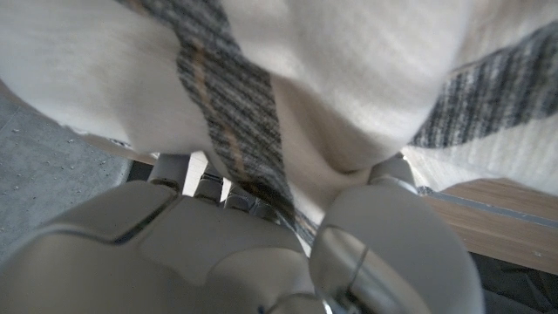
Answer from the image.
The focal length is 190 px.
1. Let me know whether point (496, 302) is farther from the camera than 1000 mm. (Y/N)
N
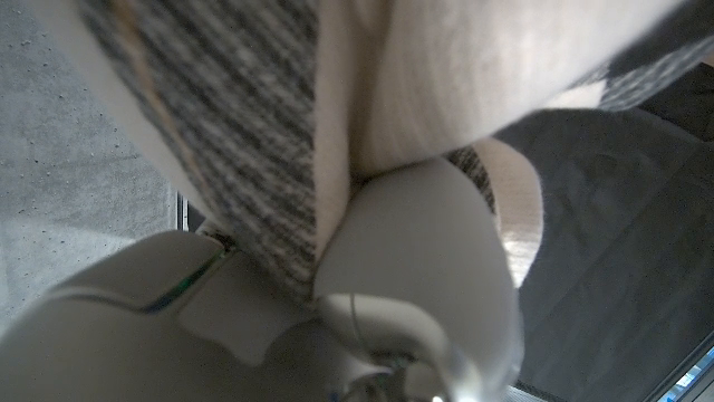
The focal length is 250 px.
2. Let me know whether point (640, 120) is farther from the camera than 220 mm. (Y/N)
Y
